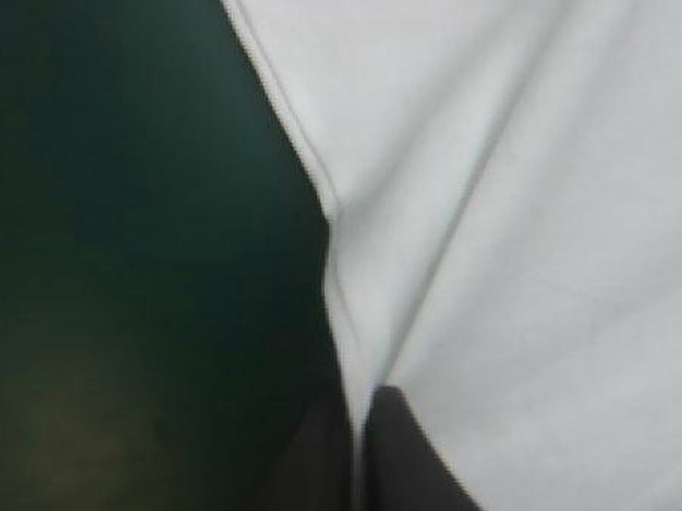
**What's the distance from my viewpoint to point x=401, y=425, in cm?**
10.1 centimetres

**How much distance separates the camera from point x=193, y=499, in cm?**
19.0 centimetres

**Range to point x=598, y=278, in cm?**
18.5 centimetres

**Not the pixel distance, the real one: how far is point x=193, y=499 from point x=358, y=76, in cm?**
11.5 centimetres

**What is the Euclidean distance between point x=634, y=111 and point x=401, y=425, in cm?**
12.6 centimetres

